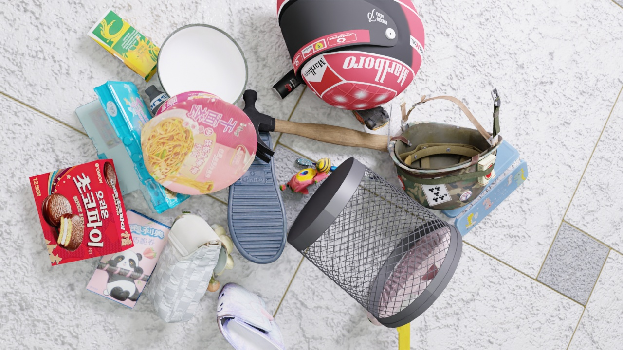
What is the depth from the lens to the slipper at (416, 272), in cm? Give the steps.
Opposite edges: (449, 230), (377, 313)
Actual span across the line of sight ≈ 21.6 cm
Apparent span = √((449 - 377)² + (313 - 230)²) = 110 px
Focal length ≈ 450 px
Distance = focal length × actual span / apparent span = 450 × 21.6 / 110 = 88.4 cm
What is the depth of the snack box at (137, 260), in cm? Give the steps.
Opposite edges: (150, 217), (109, 299)
Actual span across the line of sight ≈ 16.1 cm
Apparent span = √((150 - 109)² + (299 - 217)²) = 92 px
Distance = focal length × actual span / apparent span = 450 × 16.1 / 92 = 78.8 cm
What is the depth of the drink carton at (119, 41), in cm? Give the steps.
Opposite edges: (94, 23), (156, 71)
Actual span across the line of sight ≈ 13.5 cm
Apparent span = √((156 - 94)² + (71 - 23)²) = 78 px
Distance = focal length × actual span / apparent span = 450 × 13.5 / 78 = 77.9 cm
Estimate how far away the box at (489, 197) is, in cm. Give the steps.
Opposite edges: (519, 154), (456, 227)
Actual span across the line of sight ≈ 20.2 cm
Apparent span = √((519 - 456)² + (227 - 154)²) = 96 px
Distance = focal length × actual span / apparent span = 450 × 20.2 / 96 = 94.7 cm
